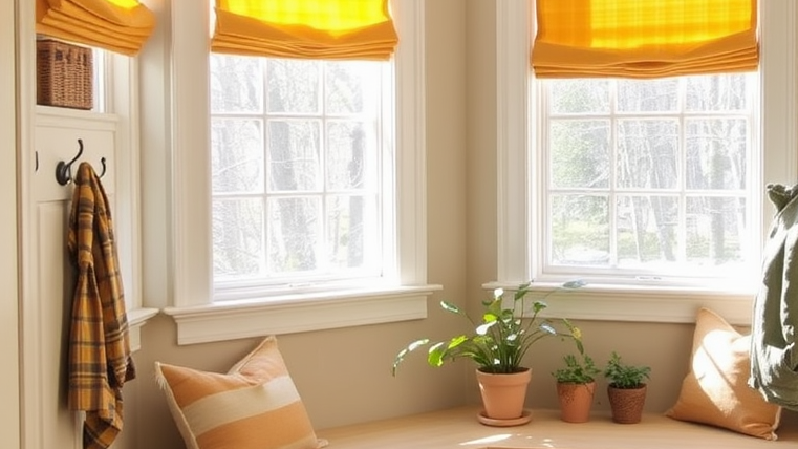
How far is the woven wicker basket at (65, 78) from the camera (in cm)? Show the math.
Edges: (64, 42), (64, 109)
Actual size ≈ 18.0 cm
Apparent size = 109 - 42 = 67 px
Focal length ≈ 1250 px
Distance = focal length × actual size / apparent size = 1250 × 18.0 / 67 = 335.8 cm
